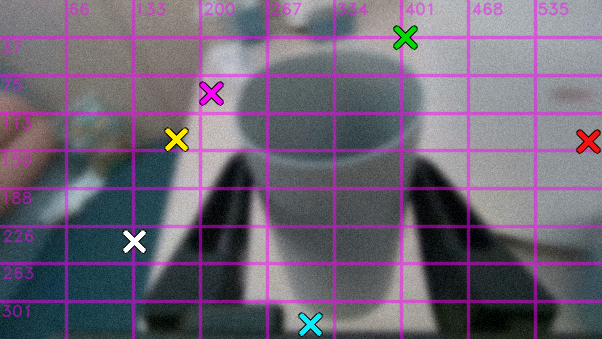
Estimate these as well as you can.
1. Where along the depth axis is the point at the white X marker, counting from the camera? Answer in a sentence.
The range from the camera to the point at the white X marker is 76 centimeters.
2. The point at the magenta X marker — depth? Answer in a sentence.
The range from the camera to the point at the magenta X marker is 64 centimeters.
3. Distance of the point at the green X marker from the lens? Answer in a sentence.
From where the picture was taken, the point at the green X marker is about 64 centimeters away.
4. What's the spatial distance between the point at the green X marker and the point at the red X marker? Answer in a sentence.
In the real scene, the point at the green X marker and the point at the red X marker are separated by 55 centimeters, point to point.
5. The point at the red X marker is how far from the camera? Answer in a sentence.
Looking through the camera, the point at the red X marker is about 17 centimeters away.
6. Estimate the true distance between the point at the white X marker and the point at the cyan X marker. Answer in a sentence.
The point at the cyan X marker lies at a distance from the point at the white X marker of about 68 centimeters.
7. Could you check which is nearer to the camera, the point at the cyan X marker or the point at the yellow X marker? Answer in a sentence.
Comparing the point at the cyan X marker with the point at the yellow X marker, the nearer to the camera is the point at the cyan X marker.
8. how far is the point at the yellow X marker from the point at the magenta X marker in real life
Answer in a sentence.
The point at the magenta X marker and the point at the yellow X marker sit about 59 centimeters from each other.
